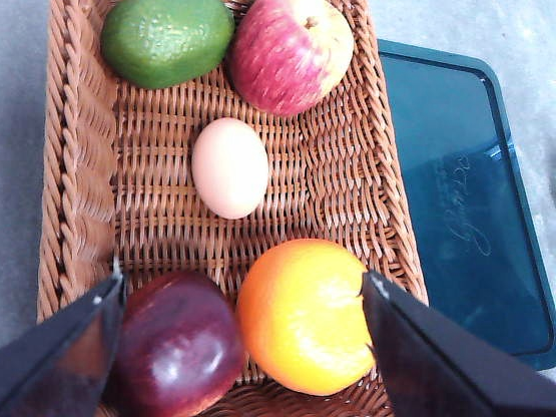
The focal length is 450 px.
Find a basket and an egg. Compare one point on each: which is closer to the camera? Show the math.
Basket: pixel (80, 136), depth: about 21.0 cm
Egg: pixel (230, 168), depth: about 25.1 cm
Compare the depths: 21.0 < 25.1
Closer to the camera: basket
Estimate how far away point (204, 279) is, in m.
0.214
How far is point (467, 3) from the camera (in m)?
0.477
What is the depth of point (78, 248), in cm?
19.5
